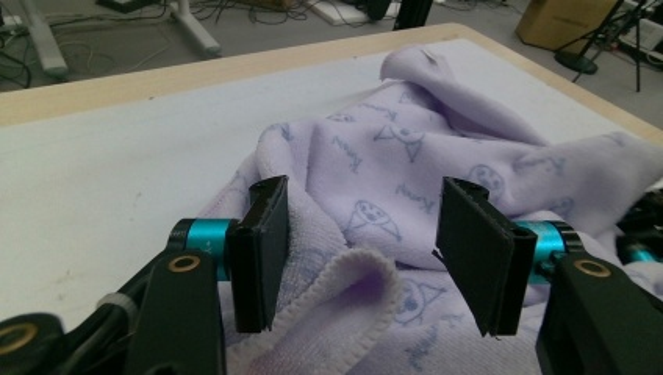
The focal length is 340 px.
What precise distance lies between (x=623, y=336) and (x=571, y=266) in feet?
0.05

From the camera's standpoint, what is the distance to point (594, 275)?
0.06 metres

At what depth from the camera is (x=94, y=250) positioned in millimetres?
164

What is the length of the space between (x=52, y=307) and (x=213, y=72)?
0.23 m

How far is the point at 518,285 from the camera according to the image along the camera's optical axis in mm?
68

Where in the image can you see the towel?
(360, 289)

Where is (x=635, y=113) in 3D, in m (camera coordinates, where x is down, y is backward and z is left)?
(-0.413, -1.870, -1.686)

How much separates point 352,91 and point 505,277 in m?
0.26

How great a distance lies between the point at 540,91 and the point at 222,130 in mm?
345

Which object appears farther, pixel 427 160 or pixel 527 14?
pixel 527 14

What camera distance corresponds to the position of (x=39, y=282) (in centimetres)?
15.0

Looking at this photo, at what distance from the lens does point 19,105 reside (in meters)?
0.24

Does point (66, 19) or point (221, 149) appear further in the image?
point (66, 19)

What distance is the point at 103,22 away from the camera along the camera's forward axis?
1605 mm

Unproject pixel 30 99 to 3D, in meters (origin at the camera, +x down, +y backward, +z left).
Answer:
(-0.065, -0.248, 0.222)

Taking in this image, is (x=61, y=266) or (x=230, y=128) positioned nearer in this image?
(x=61, y=266)

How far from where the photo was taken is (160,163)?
21.0cm

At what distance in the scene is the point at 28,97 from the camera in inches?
9.86
